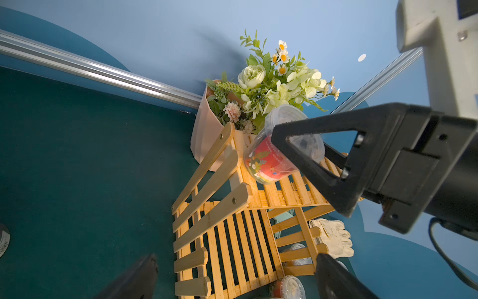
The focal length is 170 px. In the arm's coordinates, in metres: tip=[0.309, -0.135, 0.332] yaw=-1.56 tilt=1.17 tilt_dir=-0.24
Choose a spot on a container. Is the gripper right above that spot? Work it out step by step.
Container: pixel (268, 165)
Going straight down, the gripper lands at: (150, 283)
Gap right in the image ≈ 0.045 m
Gap up in the image ≈ 0.082 m
Image right, in the arm's axes = (cos(yaw), sin(yaw)) = (cos(-1.56), sin(-1.56)) = (0.011, -1.000)
Image up, in the arm's axes = (-sin(yaw), cos(yaw)) = (1.000, 0.011)
Move = gap right × image right + gap up × image up = 0.045 × (0.011, -1.000) + 0.082 × (1.000, 0.011) = (0.082, -0.044) m
Goal = tip + move = (0.309, -0.135) + (0.082, -0.044) = (0.391, -0.179) m
Distance to move = √(0.082² + (-0.044)²) = 0.093 m
Lined up (within 0.02 m)? 0.093 ≥ 0.02, so no
